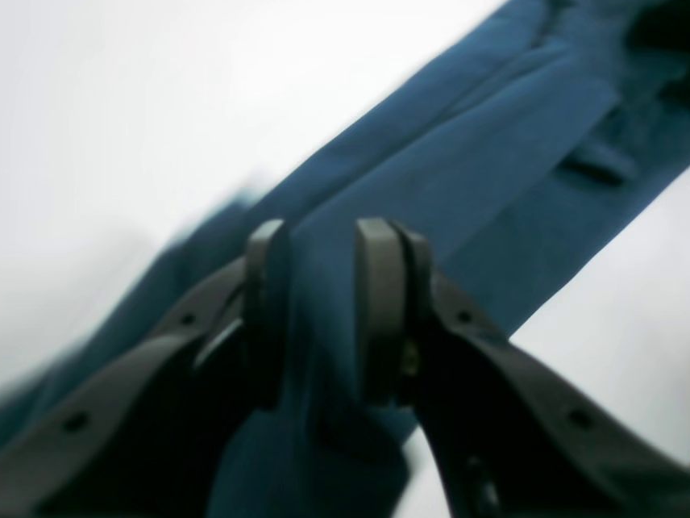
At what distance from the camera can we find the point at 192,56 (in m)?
0.224

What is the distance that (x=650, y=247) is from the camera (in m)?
0.251

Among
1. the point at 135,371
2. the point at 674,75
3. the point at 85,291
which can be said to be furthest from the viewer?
the point at 674,75

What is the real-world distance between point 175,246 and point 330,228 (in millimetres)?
73

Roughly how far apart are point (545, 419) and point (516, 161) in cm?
19.4

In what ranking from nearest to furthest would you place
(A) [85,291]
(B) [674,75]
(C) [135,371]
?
(C) [135,371], (A) [85,291], (B) [674,75]

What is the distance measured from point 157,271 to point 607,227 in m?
0.237

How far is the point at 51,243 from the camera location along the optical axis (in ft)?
0.635

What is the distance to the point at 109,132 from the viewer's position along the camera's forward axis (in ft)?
0.683

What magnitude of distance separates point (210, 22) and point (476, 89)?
146 millimetres

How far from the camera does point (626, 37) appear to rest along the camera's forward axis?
0.907 feet

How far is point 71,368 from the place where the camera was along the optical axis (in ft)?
0.596

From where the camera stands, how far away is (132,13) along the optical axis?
22.3cm

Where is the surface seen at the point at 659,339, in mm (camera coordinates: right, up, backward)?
(174, -44, -243)

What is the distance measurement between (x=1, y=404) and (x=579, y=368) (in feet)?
0.903

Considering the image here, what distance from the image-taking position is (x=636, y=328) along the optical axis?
242 mm

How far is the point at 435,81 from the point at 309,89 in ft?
0.228

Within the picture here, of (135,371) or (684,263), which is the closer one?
(135,371)

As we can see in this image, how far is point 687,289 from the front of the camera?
0.250m

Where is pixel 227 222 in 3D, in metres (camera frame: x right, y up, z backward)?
(-0.056, 0.017, -0.207)

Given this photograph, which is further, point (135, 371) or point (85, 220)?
point (85, 220)

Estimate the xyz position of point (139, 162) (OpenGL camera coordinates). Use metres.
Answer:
(-0.098, 0.046, -0.208)
